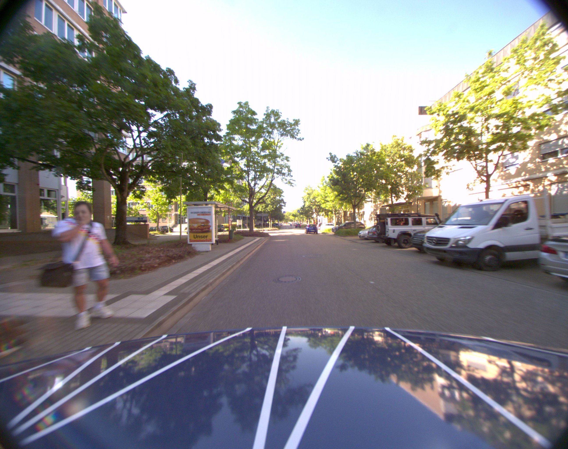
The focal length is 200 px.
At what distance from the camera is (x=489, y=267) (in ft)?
19.7

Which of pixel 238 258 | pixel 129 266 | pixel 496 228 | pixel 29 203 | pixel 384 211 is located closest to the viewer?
pixel 129 266

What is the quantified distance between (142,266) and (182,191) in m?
14.2

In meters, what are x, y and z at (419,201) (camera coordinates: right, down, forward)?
(18.25, -3.42, 27.04)

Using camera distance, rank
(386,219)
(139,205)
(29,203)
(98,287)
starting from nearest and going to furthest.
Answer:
(98,287)
(386,219)
(29,203)
(139,205)

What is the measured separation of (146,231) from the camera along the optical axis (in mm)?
18870

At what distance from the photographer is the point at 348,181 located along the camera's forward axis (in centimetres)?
2068

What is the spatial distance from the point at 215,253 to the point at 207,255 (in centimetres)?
64

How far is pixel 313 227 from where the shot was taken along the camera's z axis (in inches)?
1080

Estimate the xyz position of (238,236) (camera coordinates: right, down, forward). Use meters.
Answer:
(-4.32, 0.90, 18.69)

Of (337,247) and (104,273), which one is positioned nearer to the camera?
(104,273)

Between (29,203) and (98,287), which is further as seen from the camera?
(29,203)

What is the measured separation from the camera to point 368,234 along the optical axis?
599 inches

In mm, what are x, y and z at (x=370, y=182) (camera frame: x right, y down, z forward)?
(9022, -4690, 21107)

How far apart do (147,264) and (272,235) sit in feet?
71.8

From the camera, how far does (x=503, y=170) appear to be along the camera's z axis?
54.7 ft

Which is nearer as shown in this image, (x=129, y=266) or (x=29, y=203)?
(x=129, y=266)

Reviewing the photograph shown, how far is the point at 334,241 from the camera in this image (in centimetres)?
1792

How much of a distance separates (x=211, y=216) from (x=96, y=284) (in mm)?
7218

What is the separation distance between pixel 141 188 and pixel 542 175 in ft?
96.8

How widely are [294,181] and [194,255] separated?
20.4 metres

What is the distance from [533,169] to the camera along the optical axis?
576 inches

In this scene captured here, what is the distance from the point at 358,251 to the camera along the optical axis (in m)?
11.6
